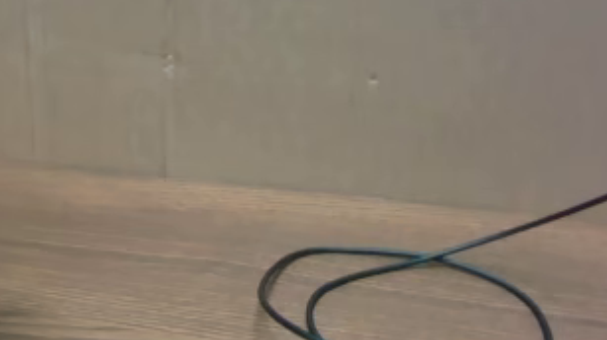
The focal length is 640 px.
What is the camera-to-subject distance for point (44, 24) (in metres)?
0.60

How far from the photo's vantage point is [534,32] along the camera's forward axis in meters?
0.58

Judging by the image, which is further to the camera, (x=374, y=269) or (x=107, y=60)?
(x=107, y=60)

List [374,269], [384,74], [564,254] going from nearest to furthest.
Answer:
1. [374,269]
2. [564,254]
3. [384,74]

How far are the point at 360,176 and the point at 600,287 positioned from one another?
0.22m

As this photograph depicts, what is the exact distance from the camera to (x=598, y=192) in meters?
0.62

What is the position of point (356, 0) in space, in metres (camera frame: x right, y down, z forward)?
(0.043, -0.146, 0.580)

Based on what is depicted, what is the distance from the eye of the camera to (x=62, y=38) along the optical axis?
0.61m

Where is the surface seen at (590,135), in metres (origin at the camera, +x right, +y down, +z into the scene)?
(0.241, -0.029, 0.606)

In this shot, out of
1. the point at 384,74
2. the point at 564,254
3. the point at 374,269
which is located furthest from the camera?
the point at 384,74

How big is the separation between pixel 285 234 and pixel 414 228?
114mm

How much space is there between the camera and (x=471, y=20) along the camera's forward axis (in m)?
0.58

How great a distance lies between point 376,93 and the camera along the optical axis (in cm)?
60.5

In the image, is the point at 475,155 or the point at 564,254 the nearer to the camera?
the point at 564,254

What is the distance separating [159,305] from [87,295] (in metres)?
0.05

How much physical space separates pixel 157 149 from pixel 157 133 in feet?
0.06

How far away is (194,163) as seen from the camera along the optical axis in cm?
64.1

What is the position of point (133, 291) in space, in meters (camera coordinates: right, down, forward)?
(-0.123, 0.088, 0.448)

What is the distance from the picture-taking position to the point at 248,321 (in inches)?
16.92

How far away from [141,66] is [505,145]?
34.3cm

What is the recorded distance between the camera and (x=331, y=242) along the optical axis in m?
0.55

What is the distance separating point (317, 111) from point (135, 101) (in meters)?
0.18

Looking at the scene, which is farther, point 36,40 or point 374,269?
point 36,40
